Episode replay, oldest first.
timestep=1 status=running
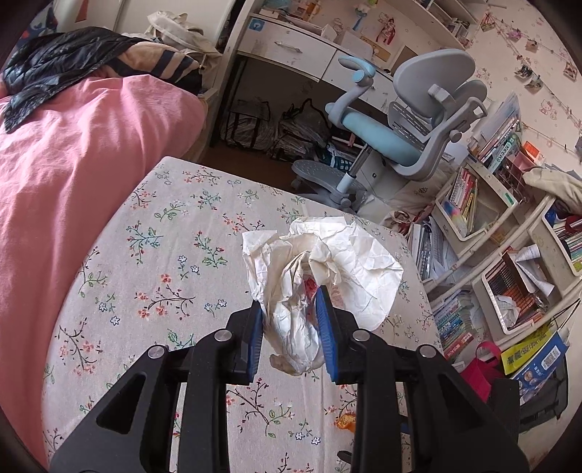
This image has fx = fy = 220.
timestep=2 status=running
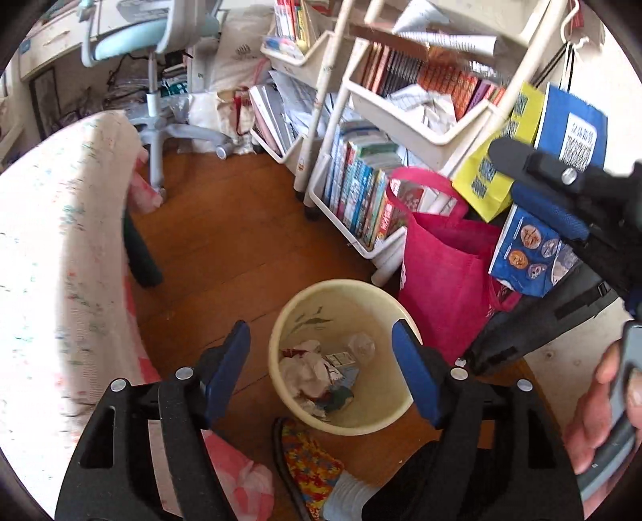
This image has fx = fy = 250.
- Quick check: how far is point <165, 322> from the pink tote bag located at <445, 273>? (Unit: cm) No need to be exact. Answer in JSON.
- {"result_cm": 59}
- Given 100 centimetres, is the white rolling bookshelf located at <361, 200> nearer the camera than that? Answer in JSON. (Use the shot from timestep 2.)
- {"result": true}
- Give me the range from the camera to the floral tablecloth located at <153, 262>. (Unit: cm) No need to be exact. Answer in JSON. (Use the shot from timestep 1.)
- {"result_cm": 20}
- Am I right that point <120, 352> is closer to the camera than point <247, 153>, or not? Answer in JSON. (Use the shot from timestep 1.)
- {"result": true}
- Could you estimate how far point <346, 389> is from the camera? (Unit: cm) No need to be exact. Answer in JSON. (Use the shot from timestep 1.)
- {"result_cm": 19}
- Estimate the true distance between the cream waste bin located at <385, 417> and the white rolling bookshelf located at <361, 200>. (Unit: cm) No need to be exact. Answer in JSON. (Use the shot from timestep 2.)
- {"result_cm": 50}
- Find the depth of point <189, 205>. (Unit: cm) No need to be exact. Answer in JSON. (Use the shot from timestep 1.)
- {"result_cm": 27}
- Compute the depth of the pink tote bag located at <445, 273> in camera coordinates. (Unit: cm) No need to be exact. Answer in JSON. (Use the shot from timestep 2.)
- {"result_cm": 35}
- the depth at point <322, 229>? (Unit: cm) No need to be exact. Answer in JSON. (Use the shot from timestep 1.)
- {"result_cm": 15}
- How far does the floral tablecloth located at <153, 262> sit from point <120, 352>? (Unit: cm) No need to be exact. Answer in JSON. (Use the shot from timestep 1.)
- {"result_cm": 10}
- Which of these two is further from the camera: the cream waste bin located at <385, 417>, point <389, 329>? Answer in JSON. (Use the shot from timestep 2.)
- {"result": "point <389, 329>"}
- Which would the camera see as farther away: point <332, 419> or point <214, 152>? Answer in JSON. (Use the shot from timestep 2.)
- {"result": "point <214, 152>"}
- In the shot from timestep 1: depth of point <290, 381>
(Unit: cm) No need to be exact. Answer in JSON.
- {"result_cm": 18}
